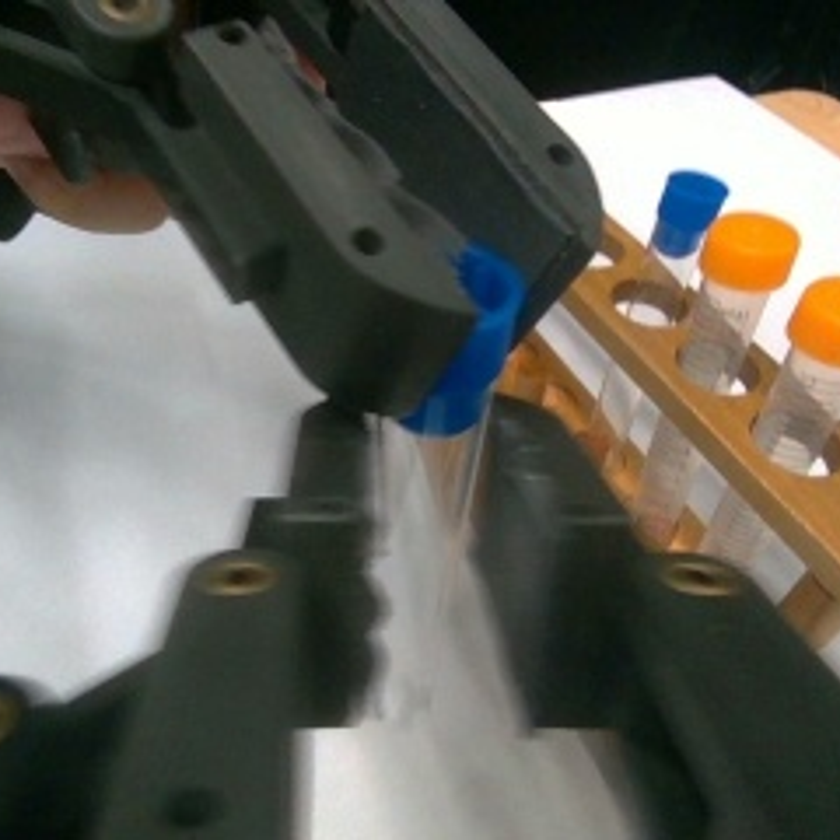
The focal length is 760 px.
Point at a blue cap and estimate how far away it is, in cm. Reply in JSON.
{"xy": [691, 201], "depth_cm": 20.1}
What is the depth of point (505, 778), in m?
0.22
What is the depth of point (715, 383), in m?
0.21
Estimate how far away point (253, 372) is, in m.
0.33
